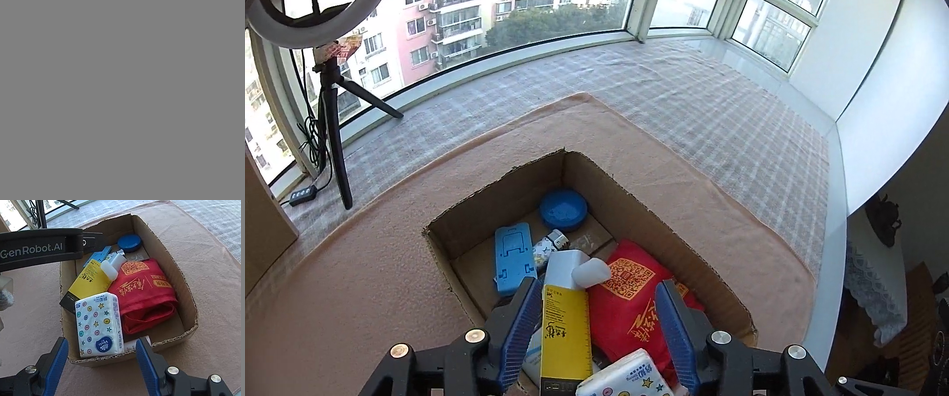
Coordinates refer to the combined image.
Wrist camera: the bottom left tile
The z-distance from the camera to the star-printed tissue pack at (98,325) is 17 centimetres.
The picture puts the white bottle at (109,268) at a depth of 24 centimetres.
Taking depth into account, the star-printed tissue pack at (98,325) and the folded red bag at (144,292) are 8 centimetres apart.
